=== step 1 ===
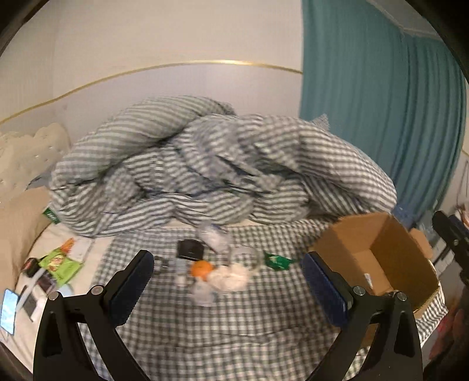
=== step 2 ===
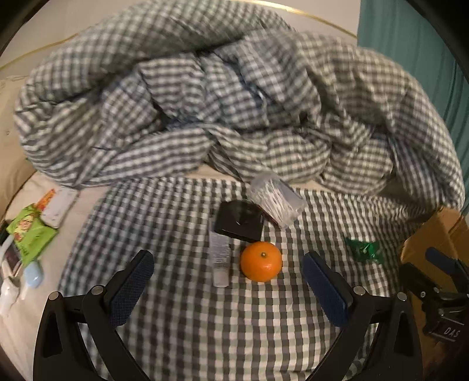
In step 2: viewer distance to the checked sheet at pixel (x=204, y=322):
18.3 centimetres.
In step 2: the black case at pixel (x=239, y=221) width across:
7.1 centimetres.
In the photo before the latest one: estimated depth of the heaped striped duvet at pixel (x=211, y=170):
45.9 centimetres.
